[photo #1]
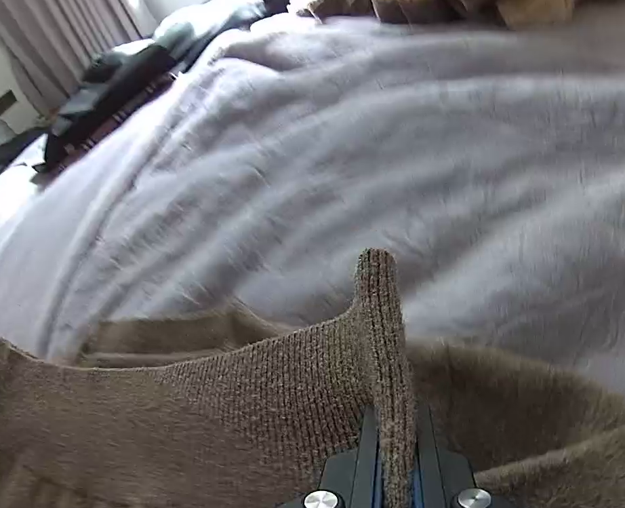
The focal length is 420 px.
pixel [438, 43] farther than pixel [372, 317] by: 0.179 m
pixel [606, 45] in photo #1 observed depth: 0.257 m
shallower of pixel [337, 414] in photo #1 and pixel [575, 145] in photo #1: Pixel [337, 414] in photo #1
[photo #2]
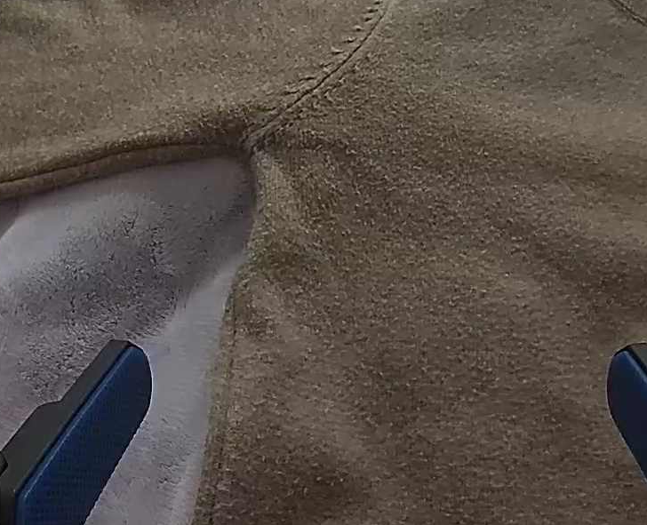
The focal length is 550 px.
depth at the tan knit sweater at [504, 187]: 0.202 m
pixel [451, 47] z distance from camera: 0.227 m
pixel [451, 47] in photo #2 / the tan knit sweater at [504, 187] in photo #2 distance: 0.073 m
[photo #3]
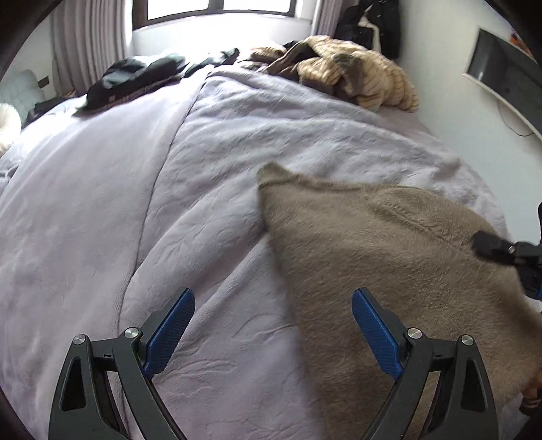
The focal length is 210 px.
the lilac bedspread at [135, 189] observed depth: 0.214 m
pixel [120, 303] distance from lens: 0.139 m
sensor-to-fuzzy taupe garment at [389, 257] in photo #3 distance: 0.146 m
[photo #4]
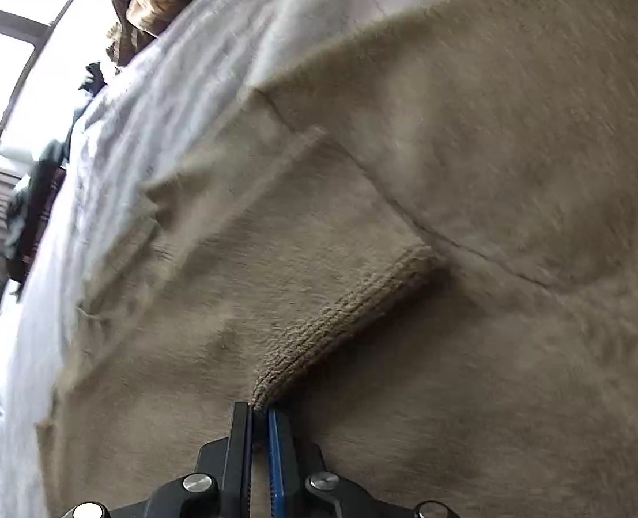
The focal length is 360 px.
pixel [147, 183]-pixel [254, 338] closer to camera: Pixel [254, 338]
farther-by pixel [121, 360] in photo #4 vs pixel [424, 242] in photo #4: 0.092 m
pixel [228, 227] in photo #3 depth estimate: 0.192 m
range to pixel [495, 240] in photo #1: 0.171 m
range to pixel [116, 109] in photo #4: 0.373 m
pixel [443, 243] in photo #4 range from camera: 0.097 m
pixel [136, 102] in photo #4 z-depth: 0.347 m
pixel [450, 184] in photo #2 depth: 0.203 m
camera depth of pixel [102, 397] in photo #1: 0.182 m
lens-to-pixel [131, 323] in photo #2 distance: 0.197 m
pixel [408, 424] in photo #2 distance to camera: 0.175 m
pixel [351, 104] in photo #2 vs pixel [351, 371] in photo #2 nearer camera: Pixel [351, 371] in photo #2
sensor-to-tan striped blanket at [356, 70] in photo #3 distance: 0.358 m
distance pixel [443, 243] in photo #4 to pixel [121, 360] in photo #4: 0.198 m
